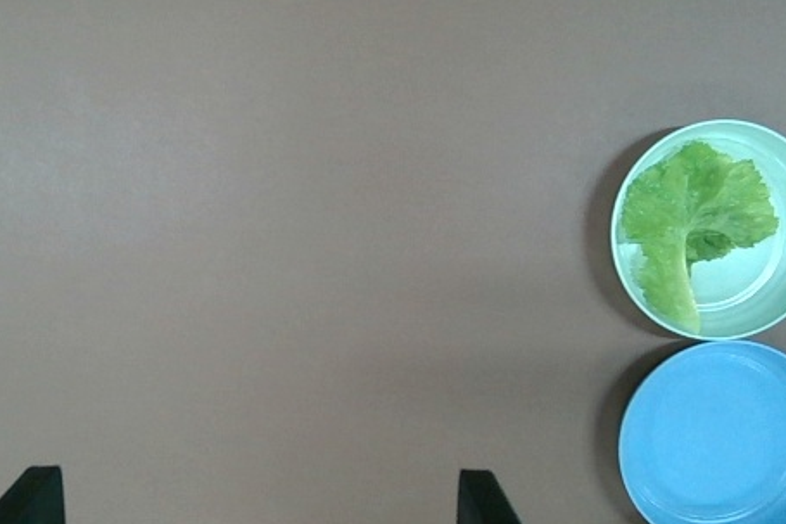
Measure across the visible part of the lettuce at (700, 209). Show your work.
Actual span ≈ 14.5 cm
Edges: (641, 286), (740, 160)
Span in pixels = sqrt((740 - 641)^2 + (286 - 160)^2) = 160 px
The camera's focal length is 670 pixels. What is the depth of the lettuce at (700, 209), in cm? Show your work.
Distance from the camera = focal length * actual span / span in pixels = 670 * 14.5 / 160 = 60.7 cm
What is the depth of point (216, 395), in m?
0.63
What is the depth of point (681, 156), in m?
0.60
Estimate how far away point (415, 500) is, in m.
0.64
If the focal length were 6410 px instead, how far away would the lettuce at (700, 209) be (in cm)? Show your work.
Distance from the camera = focal length * actual span / span in pixels = 6410 * 14.5 / 160 = 580.9 cm
